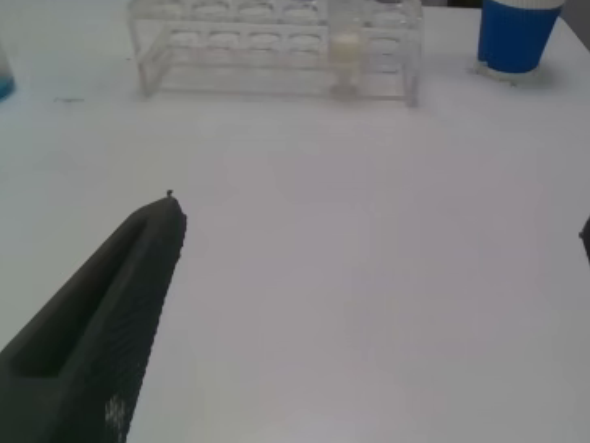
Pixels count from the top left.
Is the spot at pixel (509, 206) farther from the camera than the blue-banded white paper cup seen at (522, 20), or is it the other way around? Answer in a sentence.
Measured from the camera, the farther of the spot at pixel (509, 206) and the blue-banded white paper cup seen at (522, 20) is the blue-banded white paper cup seen at (522, 20).
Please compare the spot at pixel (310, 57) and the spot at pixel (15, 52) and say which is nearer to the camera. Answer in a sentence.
Between the spot at pixel (310, 57) and the spot at pixel (15, 52), the one that comes first in depth is the spot at pixel (310, 57).
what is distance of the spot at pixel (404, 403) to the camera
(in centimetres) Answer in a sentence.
The range from the camera to the spot at pixel (404, 403) is 24.0cm.
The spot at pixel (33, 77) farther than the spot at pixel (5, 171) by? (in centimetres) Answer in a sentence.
The front-to-back separation from the spot at pixel (5, 171) back to the spot at pixel (33, 77) is 11.1cm.
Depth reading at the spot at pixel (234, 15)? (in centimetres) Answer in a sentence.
The spot at pixel (234, 15) has a depth from the camera of 45.8cm.
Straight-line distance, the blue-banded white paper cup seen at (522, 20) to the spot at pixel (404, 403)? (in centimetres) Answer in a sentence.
Going straight from the blue-banded white paper cup seen at (522, 20) to the spot at pixel (404, 403) covers 36.3cm.
